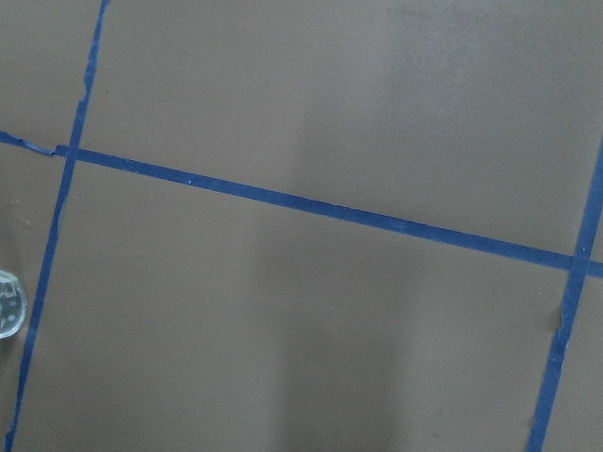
Input: How far away does the surface at (131,47) sit from the point where this was shot in centimetres?
Output: It's 36.3 centimetres away.
Input: how far away is the surface at (581,56) from the camera in this shot
I need it in centimetres.
Output: It's 29.1 centimetres away.
Input: Is the surface at (47,67) less than 50 centimetres from the camera? Return a boolean.
Output: True
Input: Determine the distance from the surface at (581,56) to the surface at (52,410). I need it in centimetres.
Output: About 49.0 centimetres, straight-line.
Input: Tell me how far it is between the surface at (129,267) and the surface at (172,295). I need it in centimetres.
Output: Roughly 4.4 centimetres.
